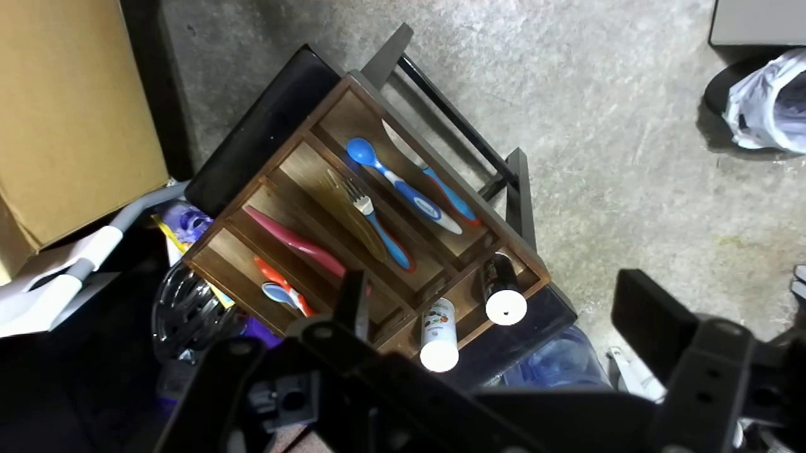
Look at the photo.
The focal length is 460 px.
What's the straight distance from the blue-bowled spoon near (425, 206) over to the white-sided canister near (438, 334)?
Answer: ~14.2 cm
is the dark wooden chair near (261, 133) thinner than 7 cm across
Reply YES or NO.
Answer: YES
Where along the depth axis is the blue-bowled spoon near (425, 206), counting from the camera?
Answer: I'd say 49.9 cm.
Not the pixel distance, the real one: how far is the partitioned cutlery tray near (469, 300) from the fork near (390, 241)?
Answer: Roughly 12.1 cm.
